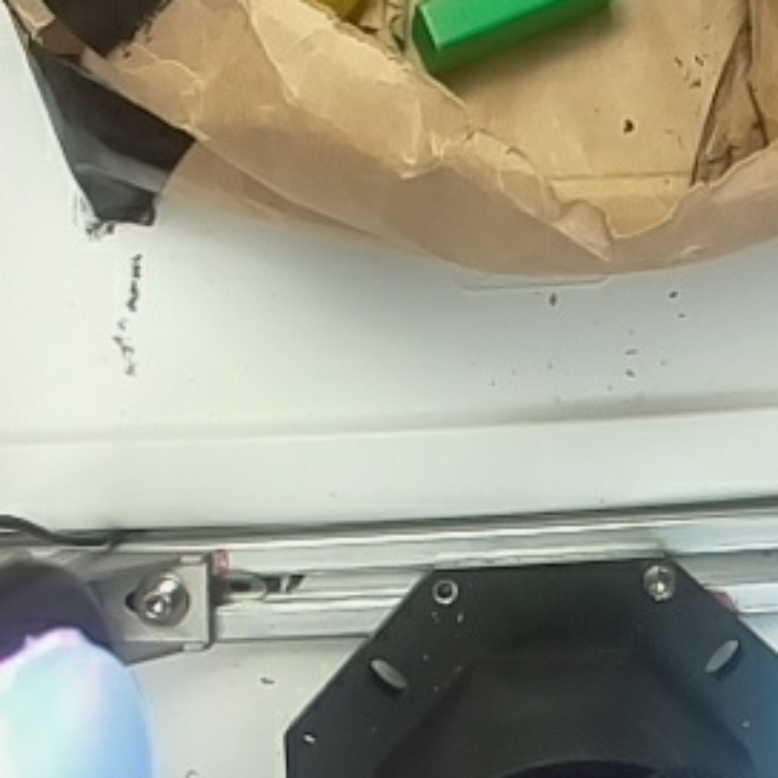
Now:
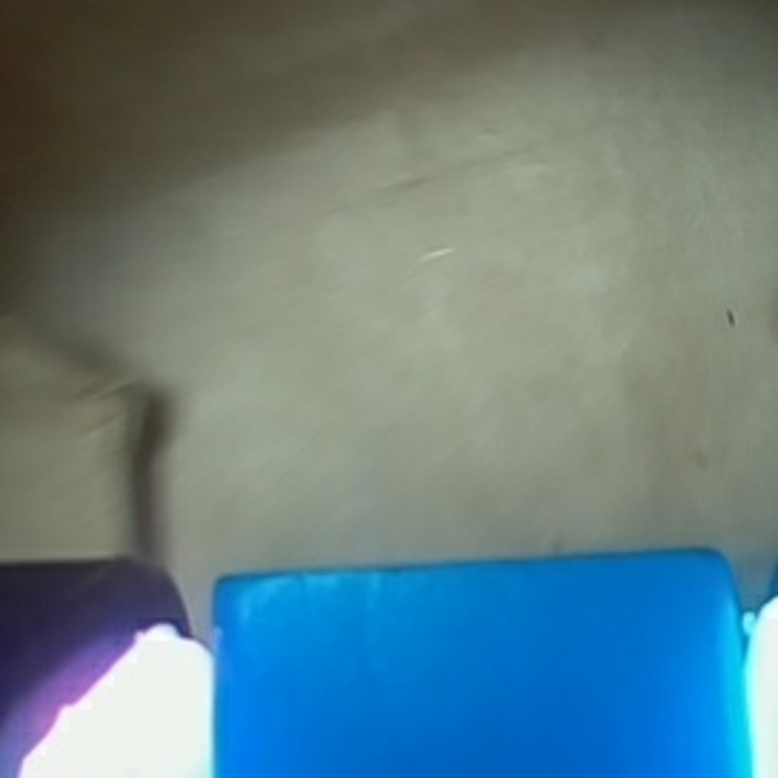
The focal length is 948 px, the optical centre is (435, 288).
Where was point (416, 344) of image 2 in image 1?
out of view
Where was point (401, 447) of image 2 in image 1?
out of view
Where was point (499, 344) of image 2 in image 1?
out of view
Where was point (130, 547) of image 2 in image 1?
out of view
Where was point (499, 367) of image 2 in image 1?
out of view
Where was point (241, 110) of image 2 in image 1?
out of view
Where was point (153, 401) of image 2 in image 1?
out of view
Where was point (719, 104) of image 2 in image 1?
out of view
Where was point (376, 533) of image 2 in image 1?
out of view
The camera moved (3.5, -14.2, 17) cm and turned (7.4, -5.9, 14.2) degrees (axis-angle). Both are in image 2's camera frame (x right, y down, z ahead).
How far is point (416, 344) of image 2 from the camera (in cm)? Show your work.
In image 1: out of view, so can't triangulate
Estimated depth: about 14.2 cm
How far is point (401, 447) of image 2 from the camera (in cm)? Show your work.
In image 1: out of view, so can't triangulate
Estimated depth: about 14.1 cm
